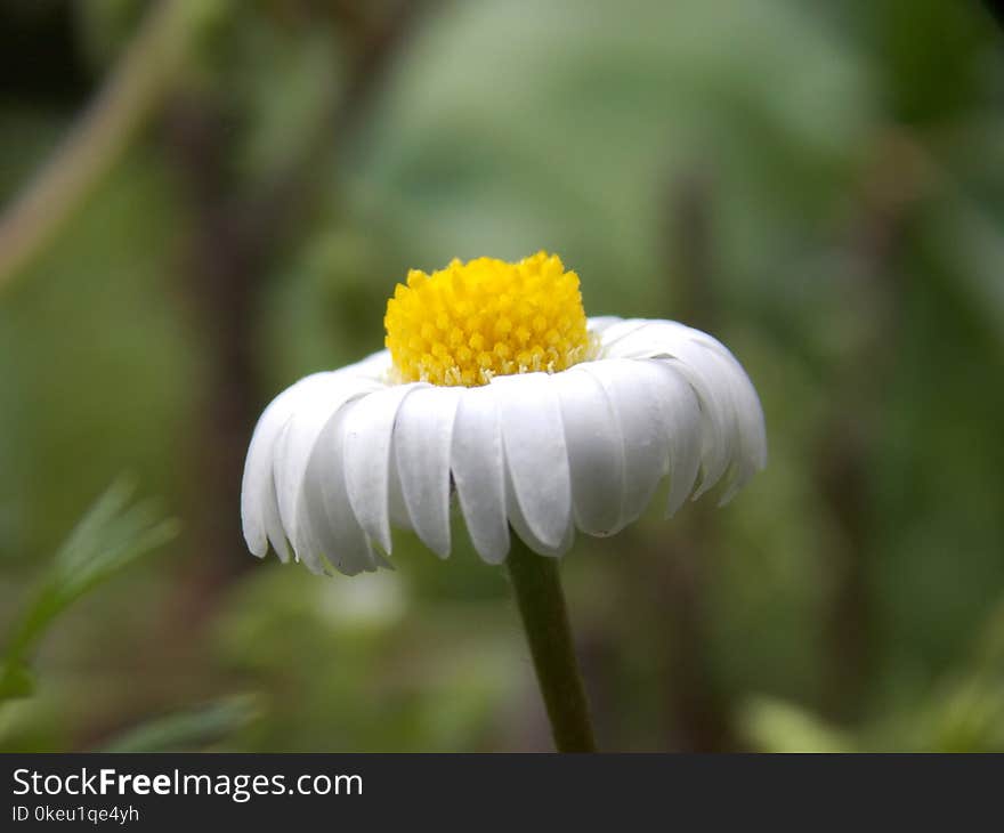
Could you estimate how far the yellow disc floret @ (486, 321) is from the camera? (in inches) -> 2.9 inches from the camera.
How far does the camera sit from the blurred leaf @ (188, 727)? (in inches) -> The depth is 3.0 inches.
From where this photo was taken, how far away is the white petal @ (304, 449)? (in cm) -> I'd estimate 7.0 centimeters.
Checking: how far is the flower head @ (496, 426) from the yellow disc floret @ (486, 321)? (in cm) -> Close to 0.8 centimeters.
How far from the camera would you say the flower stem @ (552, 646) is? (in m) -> Approximately 0.069 meters.
